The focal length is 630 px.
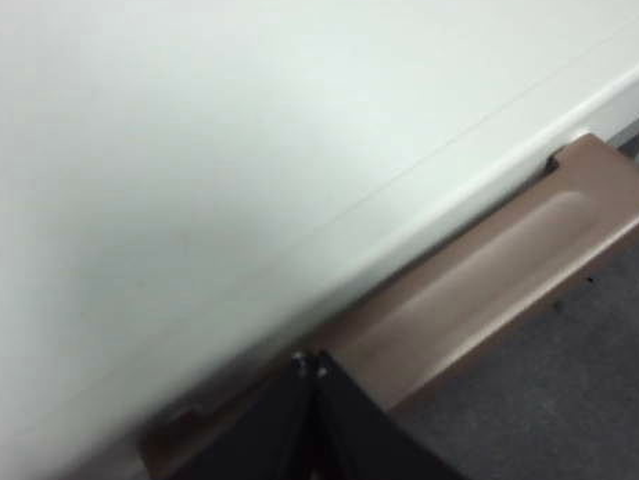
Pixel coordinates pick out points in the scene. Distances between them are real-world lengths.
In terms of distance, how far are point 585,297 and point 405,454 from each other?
0.961 ft

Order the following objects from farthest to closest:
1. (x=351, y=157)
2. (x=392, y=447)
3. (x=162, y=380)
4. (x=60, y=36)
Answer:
(x=60, y=36) → (x=351, y=157) → (x=162, y=380) → (x=392, y=447)

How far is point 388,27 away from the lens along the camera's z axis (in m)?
0.170

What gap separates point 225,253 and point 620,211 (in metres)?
0.096

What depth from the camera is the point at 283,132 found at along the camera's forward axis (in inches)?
6.21

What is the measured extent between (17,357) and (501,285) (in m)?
0.110

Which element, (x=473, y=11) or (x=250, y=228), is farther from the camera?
(x=473, y=11)

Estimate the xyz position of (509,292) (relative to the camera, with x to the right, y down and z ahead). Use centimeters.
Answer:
(4.4, 1.2, 14.8)

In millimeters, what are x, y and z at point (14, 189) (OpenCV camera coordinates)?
(-76, -13, 157)

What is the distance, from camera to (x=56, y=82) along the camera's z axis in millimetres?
172

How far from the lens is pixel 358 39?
0.556 feet

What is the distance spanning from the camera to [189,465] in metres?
0.086

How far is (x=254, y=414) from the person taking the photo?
10.1 centimetres

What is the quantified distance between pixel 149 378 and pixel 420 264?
70 millimetres

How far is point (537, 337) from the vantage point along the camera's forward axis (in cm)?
34.0

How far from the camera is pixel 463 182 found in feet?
0.483

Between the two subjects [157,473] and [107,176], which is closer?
[157,473]

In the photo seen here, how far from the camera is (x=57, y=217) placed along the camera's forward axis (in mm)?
152

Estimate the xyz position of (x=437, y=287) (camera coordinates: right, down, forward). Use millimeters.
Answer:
(28, 11, 151)

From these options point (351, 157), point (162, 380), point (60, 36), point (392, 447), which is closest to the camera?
point (392, 447)

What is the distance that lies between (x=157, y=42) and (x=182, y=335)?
0.086 meters

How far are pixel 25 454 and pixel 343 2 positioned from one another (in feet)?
0.449

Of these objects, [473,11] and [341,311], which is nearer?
[341,311]
